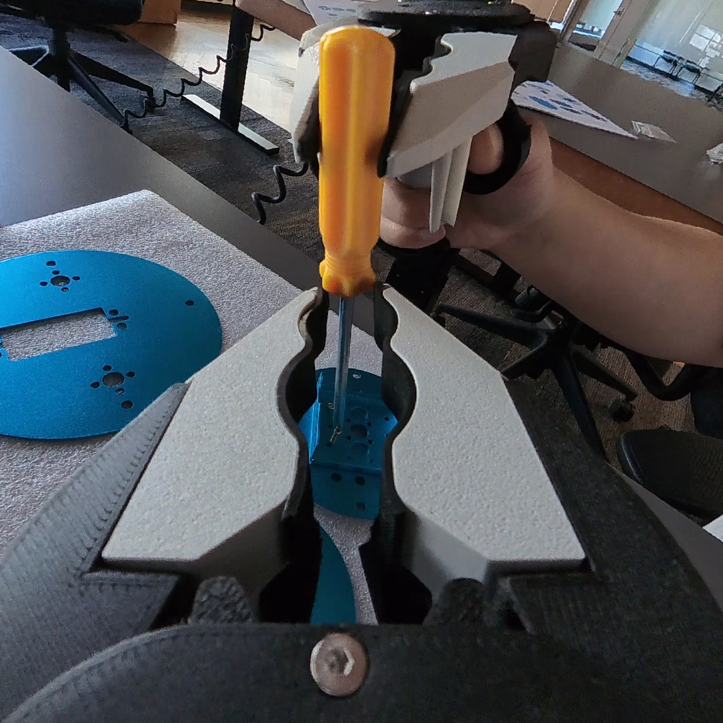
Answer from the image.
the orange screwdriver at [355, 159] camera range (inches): 4.5
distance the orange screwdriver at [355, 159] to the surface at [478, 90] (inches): 1.8
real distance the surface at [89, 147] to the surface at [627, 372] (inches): 69.1
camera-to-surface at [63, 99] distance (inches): 14.7
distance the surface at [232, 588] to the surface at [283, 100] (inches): 115.6
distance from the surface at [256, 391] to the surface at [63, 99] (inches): 16.6
